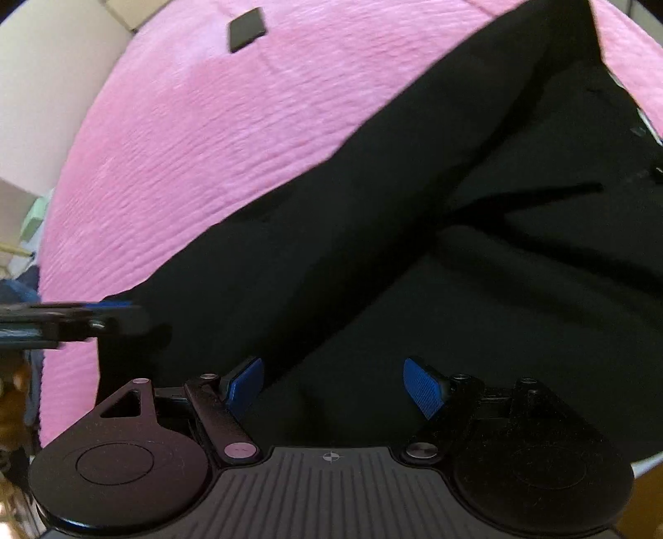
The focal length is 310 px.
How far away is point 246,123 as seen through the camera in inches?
12.40

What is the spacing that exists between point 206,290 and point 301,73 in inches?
10.72

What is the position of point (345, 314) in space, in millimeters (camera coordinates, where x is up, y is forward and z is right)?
(-20, 211, 14)

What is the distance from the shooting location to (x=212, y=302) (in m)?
0.26

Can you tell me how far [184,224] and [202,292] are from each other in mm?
98

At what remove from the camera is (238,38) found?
15.37 inches

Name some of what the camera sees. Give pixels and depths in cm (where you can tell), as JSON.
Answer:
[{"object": "cream wall", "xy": [45, 83]}, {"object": "black garment", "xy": [476, 231], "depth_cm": 18.8}, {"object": "pink bed cover", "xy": [206, 137], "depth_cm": 33.7}]

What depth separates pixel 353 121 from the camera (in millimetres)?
260

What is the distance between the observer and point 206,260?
0.889ft

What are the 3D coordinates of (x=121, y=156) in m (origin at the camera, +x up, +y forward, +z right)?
(0.229, 0.430, -0.364)

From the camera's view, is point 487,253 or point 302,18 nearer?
point 487,253

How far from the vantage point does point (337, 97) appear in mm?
277

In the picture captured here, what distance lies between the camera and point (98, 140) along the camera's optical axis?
1.693 ft

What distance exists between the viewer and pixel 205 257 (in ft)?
0.89

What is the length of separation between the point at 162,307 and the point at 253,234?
121 millimetres

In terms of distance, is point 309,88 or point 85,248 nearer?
point 309,88

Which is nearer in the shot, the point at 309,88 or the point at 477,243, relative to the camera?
the point at 477,243

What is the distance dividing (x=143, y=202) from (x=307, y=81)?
0.872 ft
